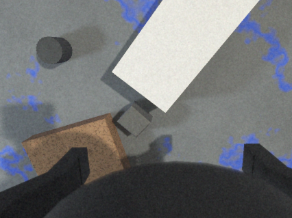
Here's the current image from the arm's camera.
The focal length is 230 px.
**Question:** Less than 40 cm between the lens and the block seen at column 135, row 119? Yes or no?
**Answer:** Yes

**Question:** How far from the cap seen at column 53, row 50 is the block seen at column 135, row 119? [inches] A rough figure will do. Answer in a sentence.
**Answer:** distance from the block seen at column 135, row 119 to the cap seen at column 53, row 50 is roughly 4 in

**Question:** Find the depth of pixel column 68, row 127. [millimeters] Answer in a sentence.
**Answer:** The camera is separated from pixel column 68, row 127 by 233 mm.

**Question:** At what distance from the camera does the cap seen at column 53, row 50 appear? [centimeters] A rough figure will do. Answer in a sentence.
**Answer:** The range from the camera to the cap seen at column 53, row 50 is 20 cm.

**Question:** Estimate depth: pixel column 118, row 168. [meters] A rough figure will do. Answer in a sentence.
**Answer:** Looking through the camera, pixel column 118, row 168 is about 0.23 m away.

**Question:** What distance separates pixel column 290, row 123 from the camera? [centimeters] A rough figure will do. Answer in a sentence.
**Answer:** Along the camera's viewing axis, pixel column 290, row 123 is 22 cm out.

